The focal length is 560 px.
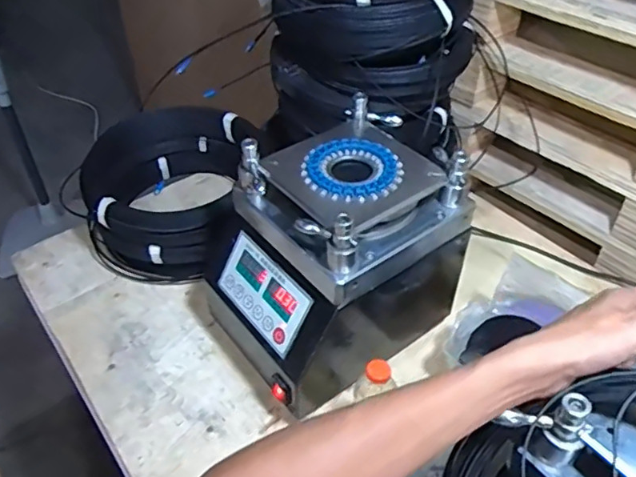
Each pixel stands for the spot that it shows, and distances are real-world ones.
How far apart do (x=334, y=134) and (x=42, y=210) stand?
1722 mm

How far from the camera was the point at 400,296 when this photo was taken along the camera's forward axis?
78.9 centimetres

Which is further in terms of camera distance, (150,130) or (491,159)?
(491,159)

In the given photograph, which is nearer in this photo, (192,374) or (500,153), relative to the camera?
(192,374)

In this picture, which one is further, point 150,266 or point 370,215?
point 150,266

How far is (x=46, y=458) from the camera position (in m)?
1.501

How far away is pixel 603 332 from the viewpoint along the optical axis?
420 mm

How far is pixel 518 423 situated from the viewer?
0.438 meters

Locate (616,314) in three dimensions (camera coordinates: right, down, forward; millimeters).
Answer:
(223, 57, 429)

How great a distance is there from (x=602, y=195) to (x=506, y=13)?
387 millimetres

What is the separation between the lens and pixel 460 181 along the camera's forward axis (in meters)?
0.661

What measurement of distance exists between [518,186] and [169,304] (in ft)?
2.279

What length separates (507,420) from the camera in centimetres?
44.1

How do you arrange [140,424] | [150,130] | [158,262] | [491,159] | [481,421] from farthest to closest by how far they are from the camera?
[491,159] > [150,130] > [158,262] > [140,424] > [481,421]

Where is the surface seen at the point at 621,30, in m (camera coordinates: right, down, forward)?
(0.453, -0.311, 0.857)

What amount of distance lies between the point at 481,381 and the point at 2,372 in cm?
156.8

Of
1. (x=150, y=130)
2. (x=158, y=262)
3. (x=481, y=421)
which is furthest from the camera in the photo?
(x=150, y=130)

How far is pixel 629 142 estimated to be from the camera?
3.286 feet

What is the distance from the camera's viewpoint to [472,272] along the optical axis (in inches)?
37.22

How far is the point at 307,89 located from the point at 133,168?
362 millimetres

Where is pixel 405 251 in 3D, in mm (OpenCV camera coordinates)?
(100, 15, 652)

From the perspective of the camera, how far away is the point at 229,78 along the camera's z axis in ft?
4.776

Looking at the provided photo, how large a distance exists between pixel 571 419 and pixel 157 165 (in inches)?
33.87
